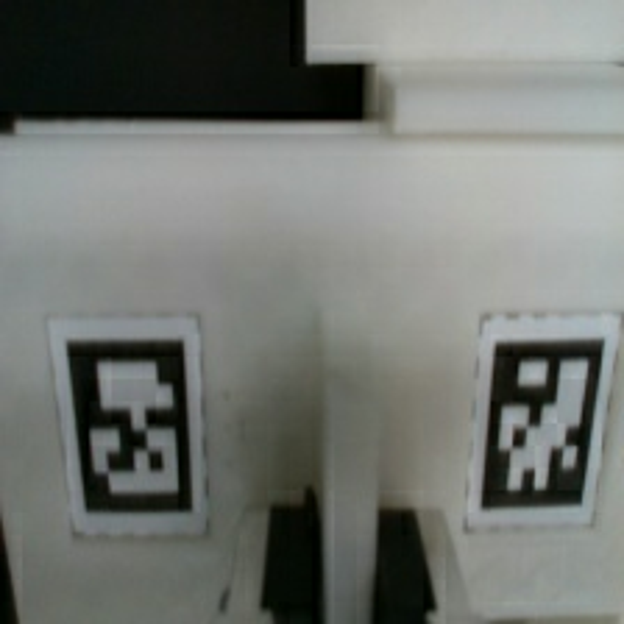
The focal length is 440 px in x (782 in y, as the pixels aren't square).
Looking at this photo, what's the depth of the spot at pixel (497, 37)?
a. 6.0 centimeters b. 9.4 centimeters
b. 9.4 centimeters
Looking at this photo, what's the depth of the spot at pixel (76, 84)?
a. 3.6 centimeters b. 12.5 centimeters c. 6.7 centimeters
b. 12.5 centimeters
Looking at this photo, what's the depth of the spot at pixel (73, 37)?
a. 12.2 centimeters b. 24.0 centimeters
a. 12.2 centimeters
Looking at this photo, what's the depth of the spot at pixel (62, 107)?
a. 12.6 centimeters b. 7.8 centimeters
a. 12.6 centimeters
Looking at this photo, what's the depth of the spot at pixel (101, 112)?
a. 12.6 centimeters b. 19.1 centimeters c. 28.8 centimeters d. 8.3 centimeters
a. 12.6 centimeters
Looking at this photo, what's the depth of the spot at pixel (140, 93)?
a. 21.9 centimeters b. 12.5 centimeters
b. 12.5 centimeters
